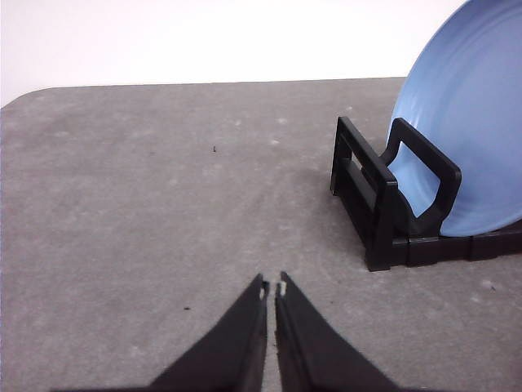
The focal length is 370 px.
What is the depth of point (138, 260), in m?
0.297
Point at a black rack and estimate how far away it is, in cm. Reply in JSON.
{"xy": [395, 237], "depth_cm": 28.2}
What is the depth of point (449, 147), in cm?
32.9
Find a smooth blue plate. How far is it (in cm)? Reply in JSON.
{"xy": [461, 93], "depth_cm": 32.8}
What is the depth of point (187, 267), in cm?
29.0
